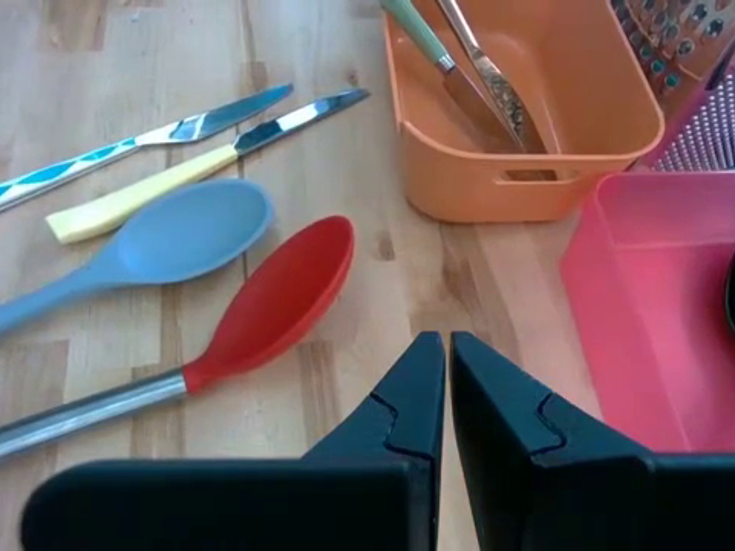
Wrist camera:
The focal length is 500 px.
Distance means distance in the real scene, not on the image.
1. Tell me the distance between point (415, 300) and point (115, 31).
~29.8 cm
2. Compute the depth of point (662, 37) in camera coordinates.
~27.6 cm
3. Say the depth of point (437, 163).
~25.1 cm
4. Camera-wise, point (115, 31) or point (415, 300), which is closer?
Point (415, 300)
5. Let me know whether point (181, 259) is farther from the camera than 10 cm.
Yes
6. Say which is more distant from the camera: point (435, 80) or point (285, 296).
Point (435, 80)
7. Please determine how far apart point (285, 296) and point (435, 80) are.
~20.9 cm
